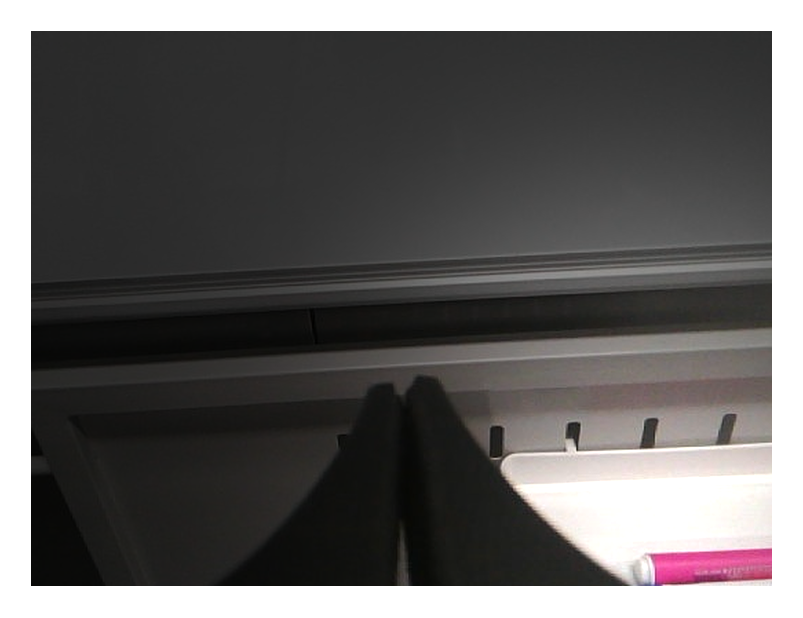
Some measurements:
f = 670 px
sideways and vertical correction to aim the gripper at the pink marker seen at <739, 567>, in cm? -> right: 16.3, down: 19.0
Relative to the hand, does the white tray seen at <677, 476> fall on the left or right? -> right
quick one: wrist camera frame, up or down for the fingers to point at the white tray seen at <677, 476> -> down
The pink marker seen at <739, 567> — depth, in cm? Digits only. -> 33.0
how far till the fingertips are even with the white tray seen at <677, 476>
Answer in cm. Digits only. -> 20.7
